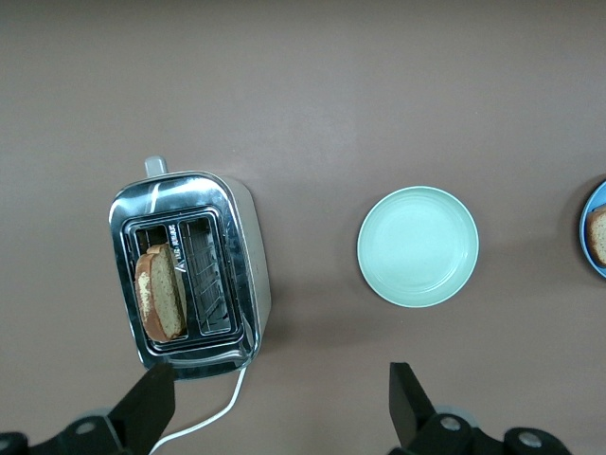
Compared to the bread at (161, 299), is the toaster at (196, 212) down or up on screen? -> up
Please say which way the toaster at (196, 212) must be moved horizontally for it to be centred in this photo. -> right
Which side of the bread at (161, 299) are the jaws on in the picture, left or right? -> right
